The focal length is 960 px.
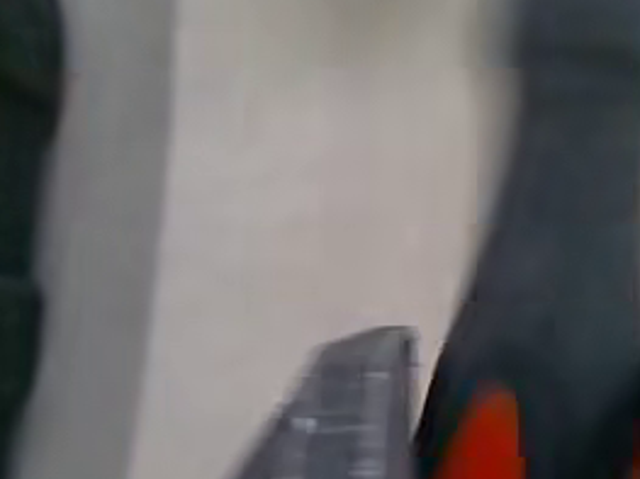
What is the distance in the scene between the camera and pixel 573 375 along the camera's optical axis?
3.48 inches

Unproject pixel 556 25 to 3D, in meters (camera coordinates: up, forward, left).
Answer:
(0.022, 0.100, -0.025)

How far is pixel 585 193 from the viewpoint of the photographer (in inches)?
3.74

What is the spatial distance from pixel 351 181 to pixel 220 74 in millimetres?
30

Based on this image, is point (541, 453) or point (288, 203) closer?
point (541, 453)

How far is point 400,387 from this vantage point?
8.3cm

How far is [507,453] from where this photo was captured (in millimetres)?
87

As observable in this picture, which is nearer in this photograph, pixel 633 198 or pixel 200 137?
pixel 633 198

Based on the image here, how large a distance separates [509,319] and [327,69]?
5.9 centimetres

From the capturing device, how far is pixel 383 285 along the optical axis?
12.7 centimetres

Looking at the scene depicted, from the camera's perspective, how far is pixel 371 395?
0.259ft

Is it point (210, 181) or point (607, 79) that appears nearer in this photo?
point (607, 79)

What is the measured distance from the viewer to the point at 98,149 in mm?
159

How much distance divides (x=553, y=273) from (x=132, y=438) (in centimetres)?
7.7

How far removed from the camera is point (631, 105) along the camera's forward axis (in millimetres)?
97

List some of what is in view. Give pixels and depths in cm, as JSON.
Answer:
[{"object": "screwdriver", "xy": [551, 314], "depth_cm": 9.1}]

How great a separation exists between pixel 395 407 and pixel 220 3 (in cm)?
9.0

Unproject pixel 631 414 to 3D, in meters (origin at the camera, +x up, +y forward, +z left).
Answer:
(-0.017, 0.089, -0.030)
